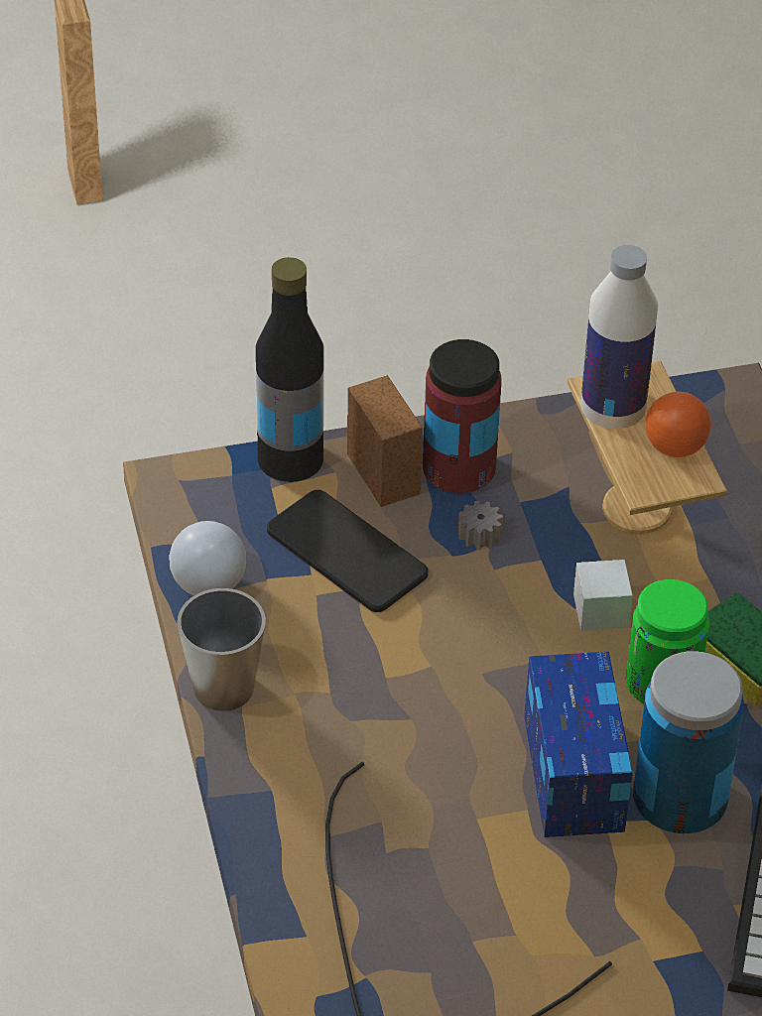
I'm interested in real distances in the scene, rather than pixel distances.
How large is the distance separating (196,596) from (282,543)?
0.568ft

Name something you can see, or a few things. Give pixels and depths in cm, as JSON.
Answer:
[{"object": "cube", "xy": [602, 594], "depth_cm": 247.7}, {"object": "jar", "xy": [689, 742], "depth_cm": 226.4}]

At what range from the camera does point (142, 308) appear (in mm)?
4106

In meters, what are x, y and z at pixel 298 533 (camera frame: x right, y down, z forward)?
(-0.073, 0.022, 2.566)

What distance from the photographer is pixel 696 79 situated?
4484 mm

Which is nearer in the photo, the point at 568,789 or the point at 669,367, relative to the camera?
the point at 568,789

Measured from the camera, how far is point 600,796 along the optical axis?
2.32m

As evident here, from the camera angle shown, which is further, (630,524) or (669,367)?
(669,367)

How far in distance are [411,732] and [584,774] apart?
18.8cm

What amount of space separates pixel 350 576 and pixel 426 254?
1.72 m

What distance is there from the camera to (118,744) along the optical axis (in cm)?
356.4

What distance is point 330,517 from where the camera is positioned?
258.0cm

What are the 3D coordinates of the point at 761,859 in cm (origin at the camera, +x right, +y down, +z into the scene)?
(30.4, 28.1, 231.8)

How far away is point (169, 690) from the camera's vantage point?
11.893 ft

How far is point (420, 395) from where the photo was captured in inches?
157.26

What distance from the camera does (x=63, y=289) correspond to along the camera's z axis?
13.552ft

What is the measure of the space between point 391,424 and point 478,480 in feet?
0.34

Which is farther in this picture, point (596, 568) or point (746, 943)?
point (596, 568)
